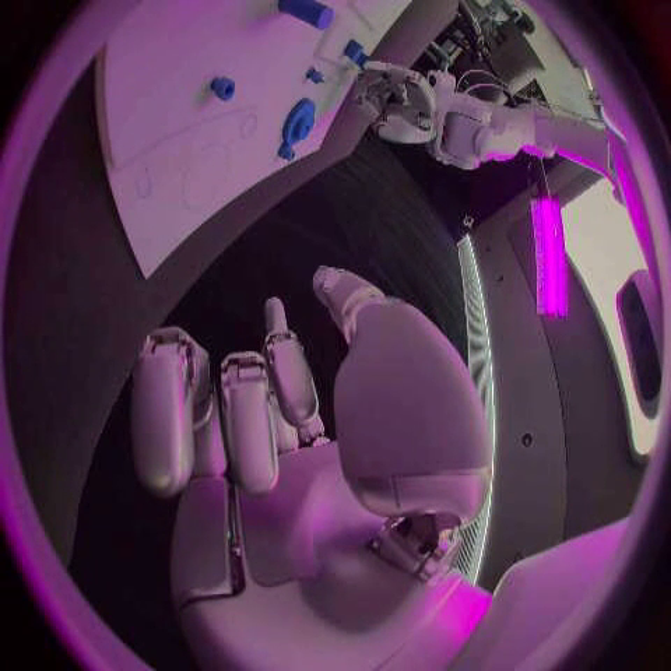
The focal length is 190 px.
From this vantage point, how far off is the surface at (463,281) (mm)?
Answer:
2279 millimeters
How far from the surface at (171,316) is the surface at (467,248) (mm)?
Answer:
3357 millimeters
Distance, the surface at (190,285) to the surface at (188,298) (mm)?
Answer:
19 millimeters
